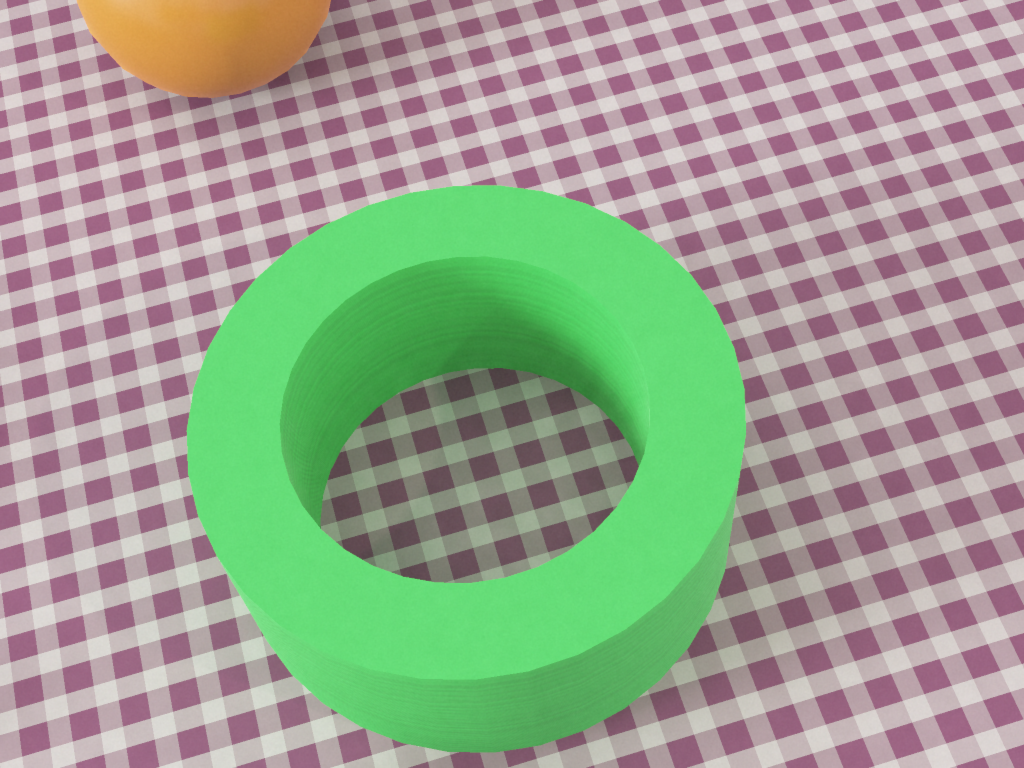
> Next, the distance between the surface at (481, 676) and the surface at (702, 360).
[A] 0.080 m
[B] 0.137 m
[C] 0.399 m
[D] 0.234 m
A
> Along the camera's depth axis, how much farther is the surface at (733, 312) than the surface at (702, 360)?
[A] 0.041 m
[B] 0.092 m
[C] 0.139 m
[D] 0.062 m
D
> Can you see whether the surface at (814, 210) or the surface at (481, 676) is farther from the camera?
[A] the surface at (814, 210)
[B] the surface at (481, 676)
A
